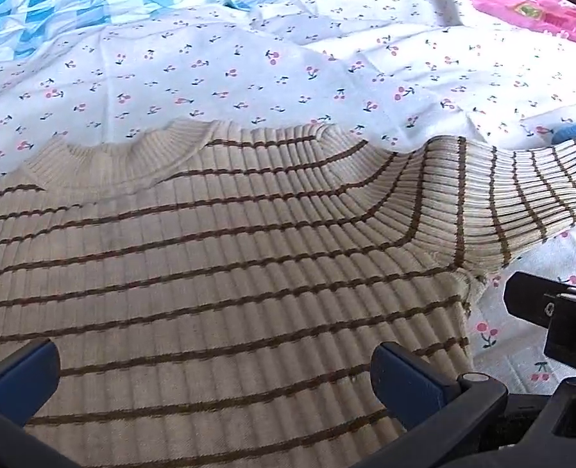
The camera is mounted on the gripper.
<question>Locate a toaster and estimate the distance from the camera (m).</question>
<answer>This photo doesn't show any toaster.</answer>
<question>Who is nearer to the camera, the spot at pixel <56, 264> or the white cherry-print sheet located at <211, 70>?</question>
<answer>the spot at pixel <56, 264></answer>
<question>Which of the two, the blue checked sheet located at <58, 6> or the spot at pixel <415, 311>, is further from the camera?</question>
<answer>the blue checked sheet located at <58, 6></answer>
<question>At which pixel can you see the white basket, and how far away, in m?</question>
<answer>I can't spot any white basket.</answer>
